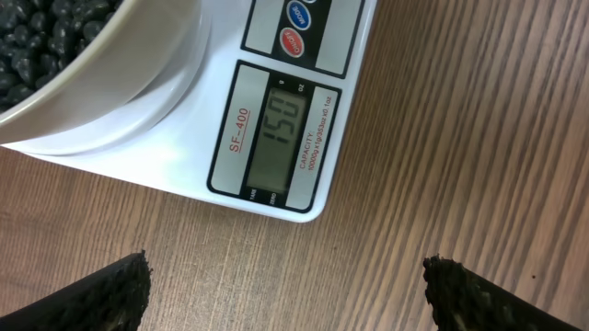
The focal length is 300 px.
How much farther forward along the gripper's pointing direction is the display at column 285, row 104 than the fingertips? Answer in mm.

About 80 mm

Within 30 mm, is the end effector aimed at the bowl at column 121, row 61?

No

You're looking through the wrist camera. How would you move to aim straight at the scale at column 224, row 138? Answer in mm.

Left 35 mm, up 19 mm

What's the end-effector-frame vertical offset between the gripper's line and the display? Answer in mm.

Up 33 mm

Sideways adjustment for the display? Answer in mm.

Left 4 mm

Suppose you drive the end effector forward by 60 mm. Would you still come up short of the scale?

Yes

